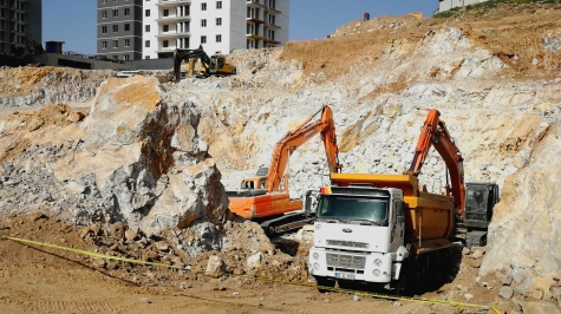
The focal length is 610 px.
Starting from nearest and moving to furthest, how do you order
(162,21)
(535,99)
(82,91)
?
(535,99) < (82,91) < (162,21)

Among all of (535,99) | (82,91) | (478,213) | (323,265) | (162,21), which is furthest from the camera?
(162,21)

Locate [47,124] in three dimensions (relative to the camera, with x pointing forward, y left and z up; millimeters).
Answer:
(16804, 6482, 905)

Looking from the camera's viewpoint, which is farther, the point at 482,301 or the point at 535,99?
the point at 535,99

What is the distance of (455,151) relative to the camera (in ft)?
60.7

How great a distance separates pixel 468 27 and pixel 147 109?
74.2ft

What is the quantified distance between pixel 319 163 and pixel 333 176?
12052 mm

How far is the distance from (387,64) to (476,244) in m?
18.9

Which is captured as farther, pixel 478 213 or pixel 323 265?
pixel 478 213

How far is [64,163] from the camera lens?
48.0 feet

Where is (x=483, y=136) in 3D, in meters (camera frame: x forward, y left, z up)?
(24.74, -8.16, 0.83)

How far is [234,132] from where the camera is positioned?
33834mm

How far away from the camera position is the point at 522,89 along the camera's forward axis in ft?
88.6

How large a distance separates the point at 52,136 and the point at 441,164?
14692mm

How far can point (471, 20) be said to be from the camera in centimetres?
3871

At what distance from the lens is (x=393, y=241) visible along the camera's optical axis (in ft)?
43.0

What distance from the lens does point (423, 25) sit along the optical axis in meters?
41.3

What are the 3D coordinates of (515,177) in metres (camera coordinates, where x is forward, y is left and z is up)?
(15.16, -5.78, -0.51)

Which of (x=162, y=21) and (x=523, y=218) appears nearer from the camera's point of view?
(x=523, y=218)

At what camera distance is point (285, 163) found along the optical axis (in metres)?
19.3

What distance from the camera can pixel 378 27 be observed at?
4754cm

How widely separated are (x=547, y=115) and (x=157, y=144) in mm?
16082

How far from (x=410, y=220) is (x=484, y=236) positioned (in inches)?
190
